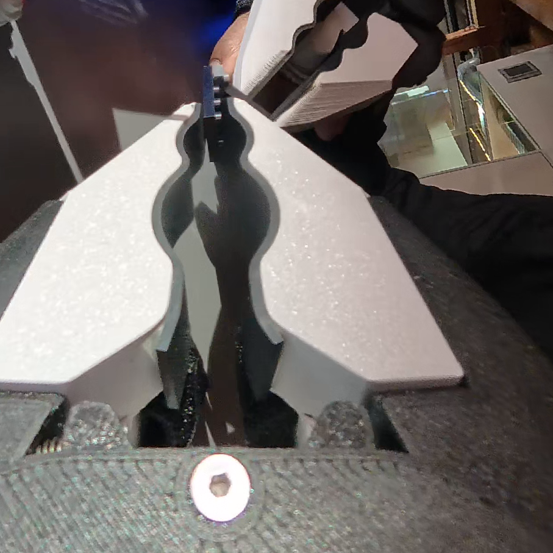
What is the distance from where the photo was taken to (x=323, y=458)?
0.060 metres

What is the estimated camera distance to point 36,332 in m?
0.071

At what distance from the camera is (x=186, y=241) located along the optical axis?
0.227m

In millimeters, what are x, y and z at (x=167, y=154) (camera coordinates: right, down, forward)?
(-24, -27, 102)

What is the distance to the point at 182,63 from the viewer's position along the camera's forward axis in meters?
0.253

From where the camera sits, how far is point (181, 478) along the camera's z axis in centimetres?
5.7

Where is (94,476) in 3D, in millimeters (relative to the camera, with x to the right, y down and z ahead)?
(-20, 20, 56)

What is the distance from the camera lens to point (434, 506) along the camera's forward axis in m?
0.058

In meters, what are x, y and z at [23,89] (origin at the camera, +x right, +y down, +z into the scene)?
(-0.075, -0.055, 0.128)

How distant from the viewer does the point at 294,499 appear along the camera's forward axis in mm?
57

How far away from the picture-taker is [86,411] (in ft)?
0.209

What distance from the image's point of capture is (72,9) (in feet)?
0.512
